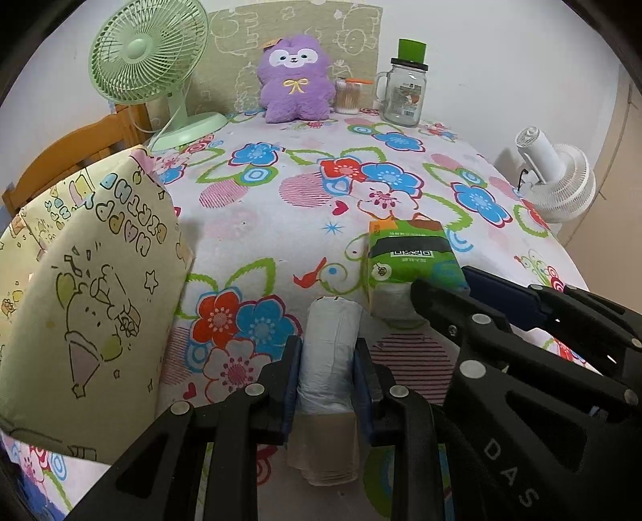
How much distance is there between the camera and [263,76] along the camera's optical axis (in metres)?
0.339

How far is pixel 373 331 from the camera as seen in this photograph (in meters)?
0.140

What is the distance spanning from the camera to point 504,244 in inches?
7.63

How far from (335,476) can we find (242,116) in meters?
0.589

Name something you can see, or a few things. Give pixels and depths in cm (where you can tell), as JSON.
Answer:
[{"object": "purple plush toy", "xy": [295, 78], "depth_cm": 32.5}, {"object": "cotton-swab jar", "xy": [348, 96], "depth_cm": 39.3}, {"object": "green lid", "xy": [412, 51]}, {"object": "green desk fan", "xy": [148, 60]}, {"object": "wooden chair", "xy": [80, 148]}, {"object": "white fan", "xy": [558, 176]}]

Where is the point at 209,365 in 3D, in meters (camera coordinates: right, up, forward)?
(-0.065, -0.048, 0.124)

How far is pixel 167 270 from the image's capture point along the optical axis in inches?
5.11

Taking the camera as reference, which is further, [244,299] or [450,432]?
[244,299]

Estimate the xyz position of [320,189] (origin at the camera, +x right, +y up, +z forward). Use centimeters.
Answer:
(-0.3, 8.7, 22.8)

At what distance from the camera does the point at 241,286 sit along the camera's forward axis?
15.7 cm

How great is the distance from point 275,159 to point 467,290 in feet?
0.853

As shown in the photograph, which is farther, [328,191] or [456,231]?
[328,191]

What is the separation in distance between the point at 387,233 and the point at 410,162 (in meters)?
0.202

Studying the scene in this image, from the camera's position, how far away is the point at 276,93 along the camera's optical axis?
0.338 m

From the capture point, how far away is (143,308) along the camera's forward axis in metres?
0.102

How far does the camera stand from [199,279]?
0.160m

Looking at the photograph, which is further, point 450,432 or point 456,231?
point 456,231

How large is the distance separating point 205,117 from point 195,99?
0.367 feet
